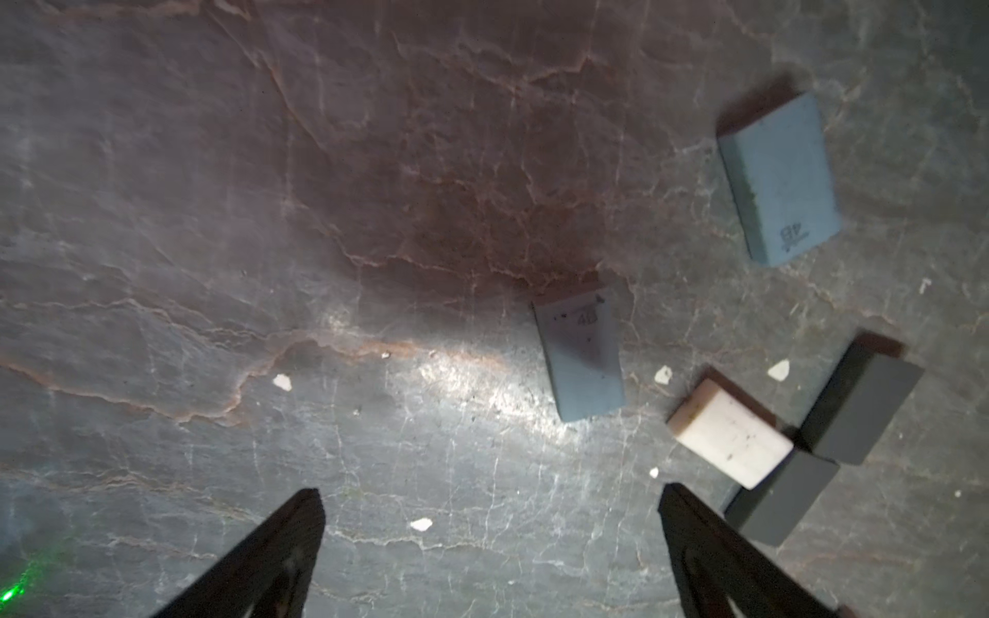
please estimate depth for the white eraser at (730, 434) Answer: About 13.4 cm.
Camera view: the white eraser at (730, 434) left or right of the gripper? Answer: Right.
